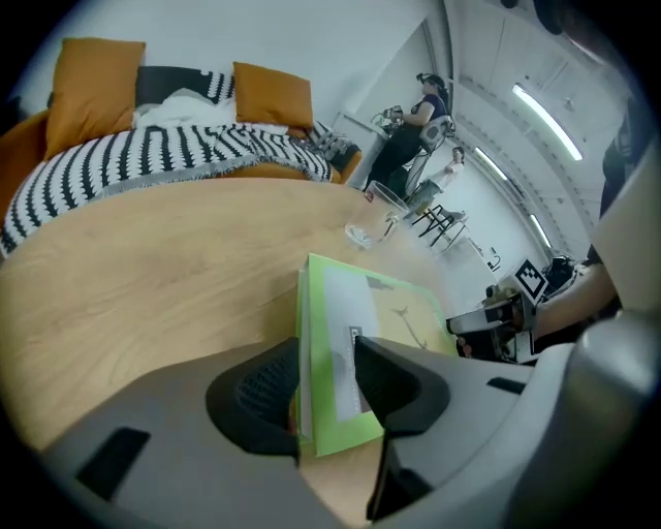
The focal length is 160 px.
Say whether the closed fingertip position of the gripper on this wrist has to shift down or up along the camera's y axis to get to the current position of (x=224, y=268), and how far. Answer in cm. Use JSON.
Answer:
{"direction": "up", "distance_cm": 4.8}

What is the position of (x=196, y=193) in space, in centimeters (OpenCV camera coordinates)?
(-18.2, -9.5, 16.6)

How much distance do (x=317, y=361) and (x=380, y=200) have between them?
224 mm

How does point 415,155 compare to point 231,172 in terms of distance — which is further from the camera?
point 415,155

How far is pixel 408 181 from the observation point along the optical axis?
129.6cm

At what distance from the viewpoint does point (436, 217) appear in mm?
2320

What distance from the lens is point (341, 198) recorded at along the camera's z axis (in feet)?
1.258

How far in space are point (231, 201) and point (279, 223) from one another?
7.6cm

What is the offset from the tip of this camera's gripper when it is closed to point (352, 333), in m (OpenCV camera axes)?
(0.010, 0.002, 0.005)

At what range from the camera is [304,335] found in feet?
0.353

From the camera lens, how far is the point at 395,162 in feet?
4.236

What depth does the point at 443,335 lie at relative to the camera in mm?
175

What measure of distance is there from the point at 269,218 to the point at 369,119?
5.841ft

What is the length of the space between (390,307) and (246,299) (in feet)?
0.447

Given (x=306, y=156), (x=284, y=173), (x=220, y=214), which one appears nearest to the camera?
(x=220, y=214)

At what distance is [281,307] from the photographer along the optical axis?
0.468 ft

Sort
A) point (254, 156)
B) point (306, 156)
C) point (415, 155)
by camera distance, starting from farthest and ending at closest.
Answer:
point (415, 155), point (306, 156), point (254, 156)

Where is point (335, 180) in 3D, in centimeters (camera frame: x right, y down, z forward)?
(3.2, -53.1, 94.2)

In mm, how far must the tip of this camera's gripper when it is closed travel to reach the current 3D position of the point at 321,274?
52

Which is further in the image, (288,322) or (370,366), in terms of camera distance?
(288,322)

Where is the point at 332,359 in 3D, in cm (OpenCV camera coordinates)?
(0.1, 6.8, 10.1)

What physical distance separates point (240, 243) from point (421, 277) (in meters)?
0.370

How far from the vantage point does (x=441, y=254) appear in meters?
3.105

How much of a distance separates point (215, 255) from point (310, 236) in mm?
129

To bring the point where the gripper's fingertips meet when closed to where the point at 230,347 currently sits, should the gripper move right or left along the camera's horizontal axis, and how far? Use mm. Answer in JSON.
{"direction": "left", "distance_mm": 84}

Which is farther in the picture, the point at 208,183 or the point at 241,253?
the point at 208,183

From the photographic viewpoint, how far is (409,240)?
469mm
